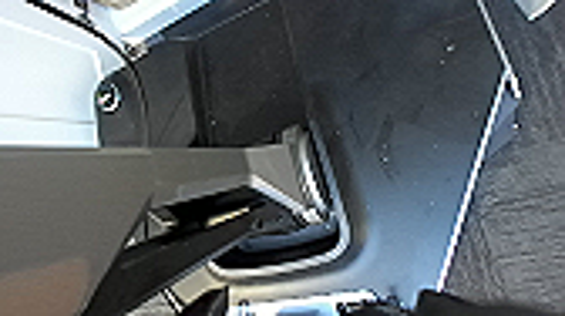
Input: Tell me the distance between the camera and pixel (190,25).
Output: 80.7 centimeters or so.
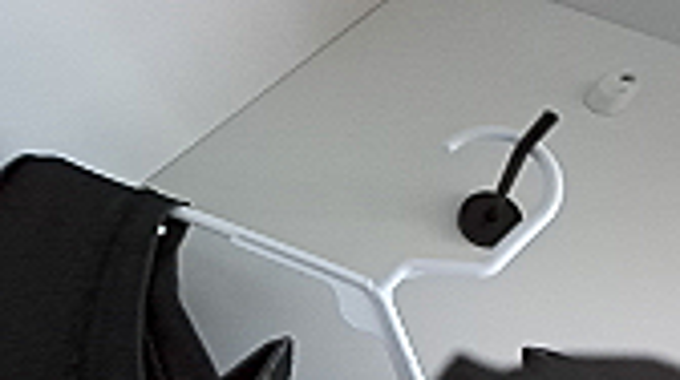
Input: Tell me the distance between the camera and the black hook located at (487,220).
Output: 27.7 centimeters or so.
